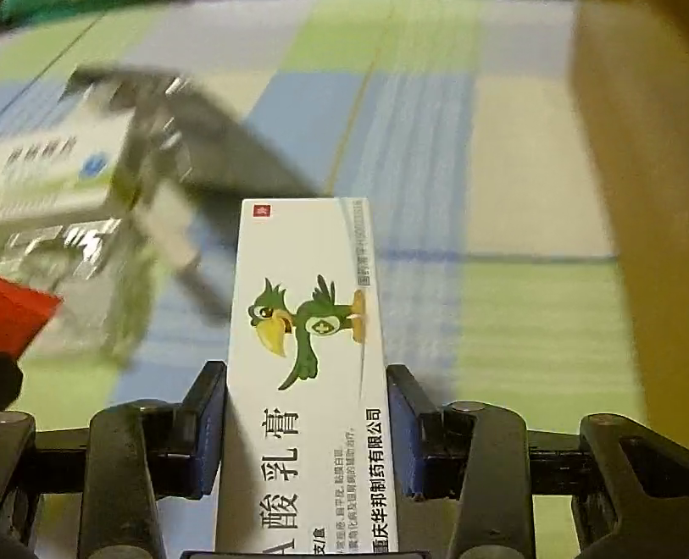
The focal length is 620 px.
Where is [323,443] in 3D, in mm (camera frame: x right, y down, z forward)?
(-4, 34, 129)

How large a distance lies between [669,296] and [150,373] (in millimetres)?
216

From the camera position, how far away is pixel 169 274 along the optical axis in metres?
0.311

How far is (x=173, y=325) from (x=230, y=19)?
1.102ft

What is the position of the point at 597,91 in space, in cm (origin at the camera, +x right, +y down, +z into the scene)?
(13.9, -10.0, 31.5)

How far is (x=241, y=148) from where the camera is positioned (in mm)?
318

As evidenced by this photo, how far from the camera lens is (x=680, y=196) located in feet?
0.639

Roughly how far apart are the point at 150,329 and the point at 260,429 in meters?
0.176

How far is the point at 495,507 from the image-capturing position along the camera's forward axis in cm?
7.1

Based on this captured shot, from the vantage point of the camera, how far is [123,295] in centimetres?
28.7

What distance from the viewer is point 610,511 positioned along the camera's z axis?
0.069 metres

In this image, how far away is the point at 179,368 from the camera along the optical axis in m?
0.273

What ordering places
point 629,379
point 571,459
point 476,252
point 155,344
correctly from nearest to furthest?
point 571,459 < point 629,379 < point 155,344 < point 476,252

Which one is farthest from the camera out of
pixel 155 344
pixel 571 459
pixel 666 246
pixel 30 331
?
pixel 155 344

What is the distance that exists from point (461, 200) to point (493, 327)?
0.086 metres

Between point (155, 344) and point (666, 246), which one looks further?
point (155, 344)

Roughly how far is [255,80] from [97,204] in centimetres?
18.4

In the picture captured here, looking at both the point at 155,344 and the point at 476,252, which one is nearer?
the point at 155,344

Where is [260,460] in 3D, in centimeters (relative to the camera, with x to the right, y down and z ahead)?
(-1.7, 3.8, 12.7)

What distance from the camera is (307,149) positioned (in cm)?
37.6

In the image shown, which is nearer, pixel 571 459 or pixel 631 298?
pixel 571 459

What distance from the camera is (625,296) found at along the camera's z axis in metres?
0.272

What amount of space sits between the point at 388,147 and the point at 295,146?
57mm
